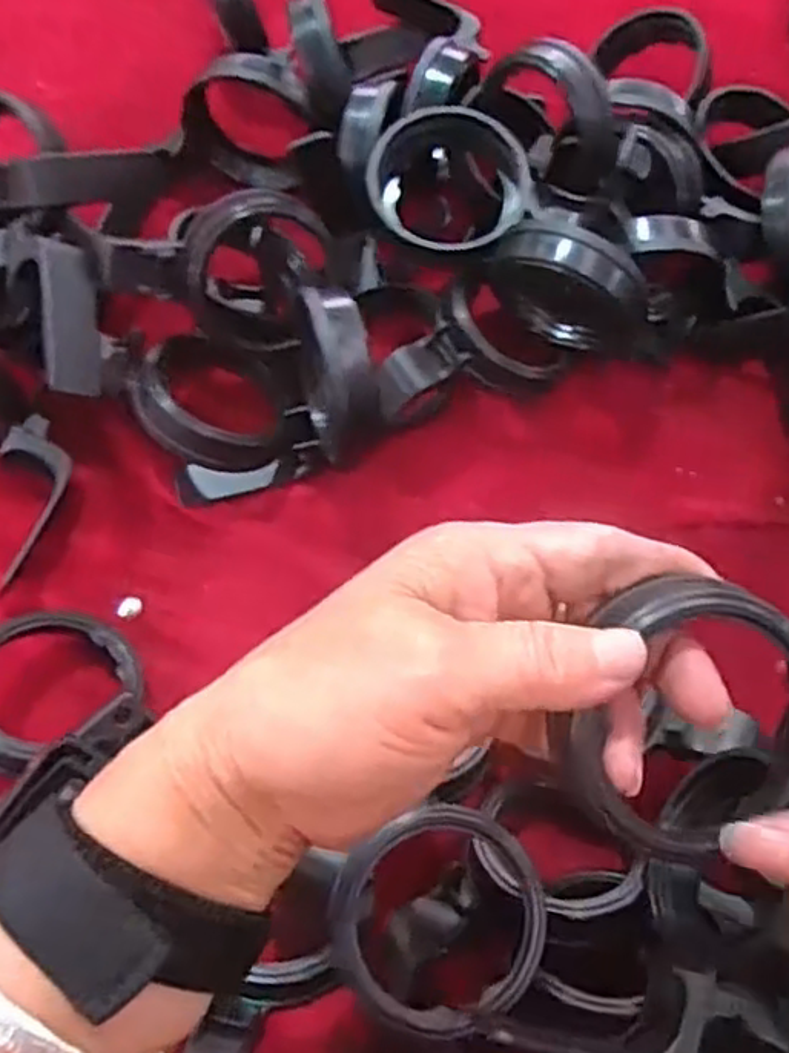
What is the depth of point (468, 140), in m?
0.412
